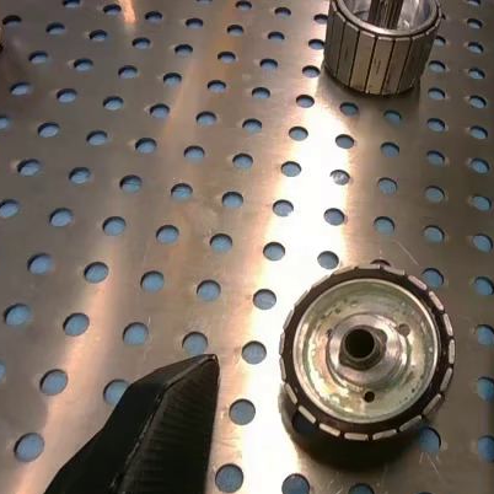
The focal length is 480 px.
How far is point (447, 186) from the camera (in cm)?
15.3
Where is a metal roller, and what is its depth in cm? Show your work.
Location: (379, 39)
Endpoints: (326, 47), (430, 47)
Size in pixels = 430 - 326 = 104 px
Physical size ~ 3.5 cm
Depth = focal length * physical size / size in pixels = 480 * 3.5 / 104 = 16.2 cm
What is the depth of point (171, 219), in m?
0.138
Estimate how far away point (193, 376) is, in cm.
8.8
